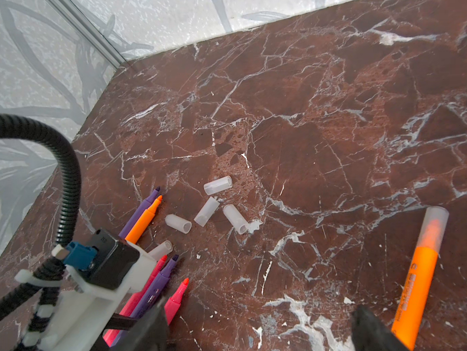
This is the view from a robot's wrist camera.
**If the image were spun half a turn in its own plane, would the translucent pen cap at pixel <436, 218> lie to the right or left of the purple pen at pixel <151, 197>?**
Left.

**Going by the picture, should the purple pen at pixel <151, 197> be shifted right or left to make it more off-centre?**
Left.

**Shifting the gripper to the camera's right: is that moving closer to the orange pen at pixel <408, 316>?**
Yes.

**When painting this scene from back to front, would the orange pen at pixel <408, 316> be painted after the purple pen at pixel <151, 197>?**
Yes.

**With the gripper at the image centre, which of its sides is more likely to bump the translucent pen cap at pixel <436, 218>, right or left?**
Right.

